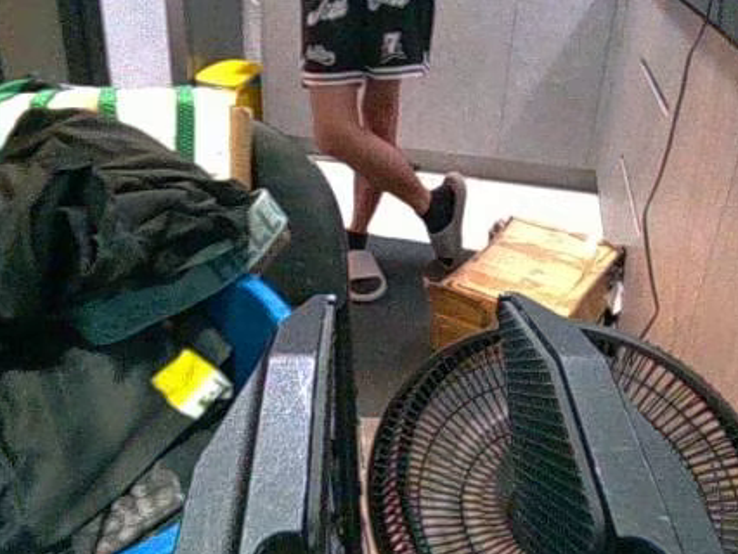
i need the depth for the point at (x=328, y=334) 92 millimeters
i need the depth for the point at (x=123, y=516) 418 millimeters
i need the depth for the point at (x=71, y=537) 404 millimeters
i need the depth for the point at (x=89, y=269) 412 millimeters
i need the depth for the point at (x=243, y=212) 489 millimeters
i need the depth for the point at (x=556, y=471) 81 millimeters
